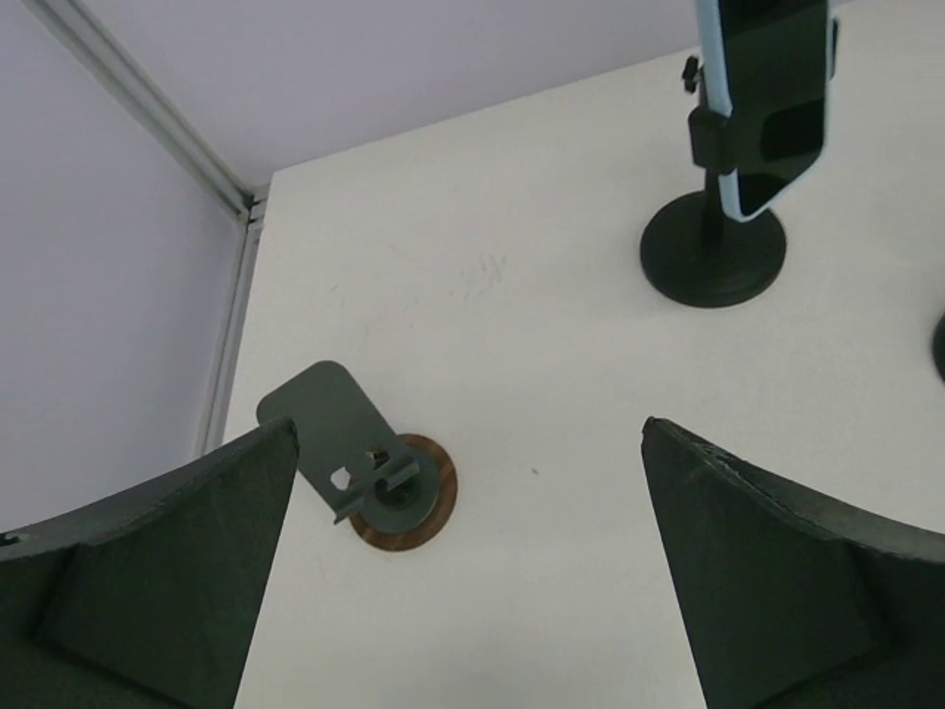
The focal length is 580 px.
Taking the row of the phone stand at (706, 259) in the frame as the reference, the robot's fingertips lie below it.
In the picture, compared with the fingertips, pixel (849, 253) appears higher.
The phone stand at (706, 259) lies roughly 37.2 cm from the fingertips.
